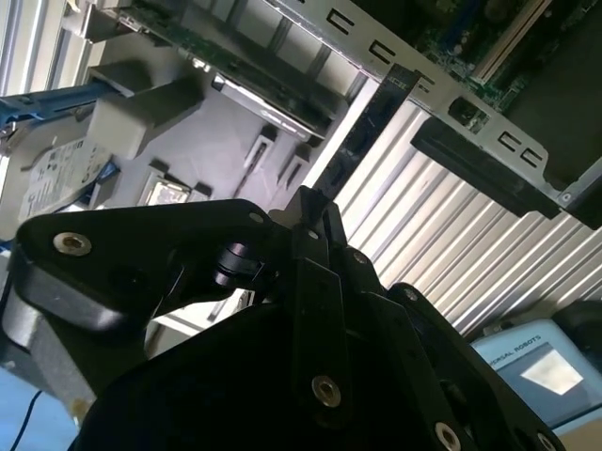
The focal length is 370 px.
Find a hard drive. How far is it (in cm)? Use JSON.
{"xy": [56, 179], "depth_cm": 27.6}
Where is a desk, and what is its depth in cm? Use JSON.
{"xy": [451, 244], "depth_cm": 40.1}
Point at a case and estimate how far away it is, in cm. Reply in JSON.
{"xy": [451, 94], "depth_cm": 16.8}
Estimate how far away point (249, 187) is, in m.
0.369
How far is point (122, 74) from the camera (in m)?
0.305
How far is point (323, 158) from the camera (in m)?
0.358
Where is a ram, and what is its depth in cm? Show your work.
Position in the image: (376, 123)
Edge pixels: (322, 191), (408, 70)
Apparent span = √((408 − 322)² + (191 − 70)²) = 148 px
True span ≈ 5.6 cm
Depth = focal length × true span ÷ apparent span = 370 × 5.6 ÷ 148 = 14.0 cm
